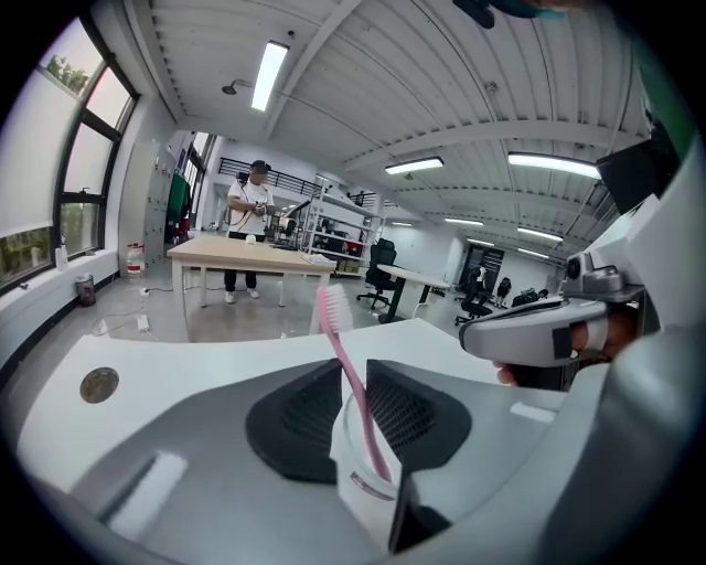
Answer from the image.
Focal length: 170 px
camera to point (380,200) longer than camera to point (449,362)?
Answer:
Yes.
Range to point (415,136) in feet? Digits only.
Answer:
6.7
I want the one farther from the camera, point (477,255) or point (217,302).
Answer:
point (477,255)
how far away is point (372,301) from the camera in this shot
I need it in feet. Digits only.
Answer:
9.7
